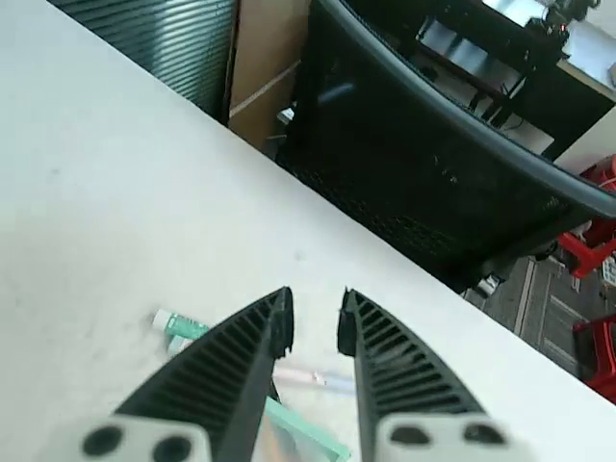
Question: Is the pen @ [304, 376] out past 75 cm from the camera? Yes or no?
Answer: No

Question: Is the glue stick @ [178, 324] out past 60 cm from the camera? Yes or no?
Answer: No

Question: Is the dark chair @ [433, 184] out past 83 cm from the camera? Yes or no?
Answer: No

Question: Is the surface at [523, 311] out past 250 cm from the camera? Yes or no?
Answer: No

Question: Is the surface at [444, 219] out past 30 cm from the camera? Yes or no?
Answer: Yes

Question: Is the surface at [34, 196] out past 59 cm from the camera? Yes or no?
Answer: No

